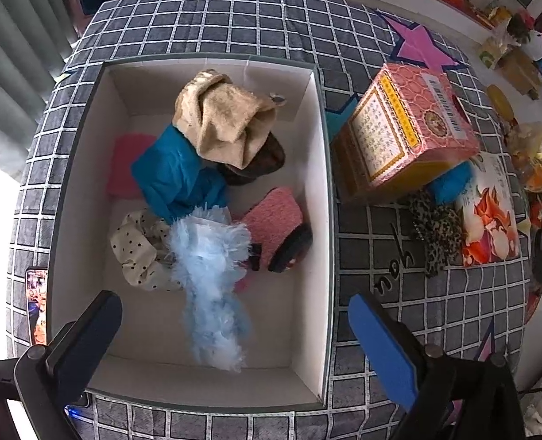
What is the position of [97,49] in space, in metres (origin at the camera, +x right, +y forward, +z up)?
(-0.256, 0.293, 0.265)

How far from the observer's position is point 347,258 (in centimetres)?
28.6

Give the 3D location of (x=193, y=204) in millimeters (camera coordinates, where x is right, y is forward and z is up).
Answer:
(-67, 231, 14)

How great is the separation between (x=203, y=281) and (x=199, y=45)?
1.057 ft

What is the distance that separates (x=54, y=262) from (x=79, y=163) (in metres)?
0.084

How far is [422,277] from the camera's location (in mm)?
297

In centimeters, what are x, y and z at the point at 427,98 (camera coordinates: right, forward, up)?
(12.3, 16.8, 9.0)

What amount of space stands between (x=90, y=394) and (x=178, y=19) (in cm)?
52.9

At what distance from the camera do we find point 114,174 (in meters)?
0.242

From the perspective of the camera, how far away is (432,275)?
283mm

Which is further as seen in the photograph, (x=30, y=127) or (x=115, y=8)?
(x=30, y=127)

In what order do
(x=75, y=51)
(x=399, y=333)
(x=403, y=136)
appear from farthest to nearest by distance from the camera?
(x=75, y=51) → (x=403, y=136) → (x=399, y=333)

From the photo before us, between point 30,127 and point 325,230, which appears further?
point 30,127

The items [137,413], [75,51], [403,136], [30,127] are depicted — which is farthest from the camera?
[30,127]

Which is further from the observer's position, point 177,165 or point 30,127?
point 30,127

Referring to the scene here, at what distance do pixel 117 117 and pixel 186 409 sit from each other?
28.0 cm

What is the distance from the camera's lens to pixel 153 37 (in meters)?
0.312

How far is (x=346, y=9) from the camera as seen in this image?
1.262ft

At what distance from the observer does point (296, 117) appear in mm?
295

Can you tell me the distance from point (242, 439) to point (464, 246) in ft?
1.191

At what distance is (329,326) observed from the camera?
0.174 m

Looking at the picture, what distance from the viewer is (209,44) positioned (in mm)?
322

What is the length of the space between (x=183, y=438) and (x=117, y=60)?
38.7 cm
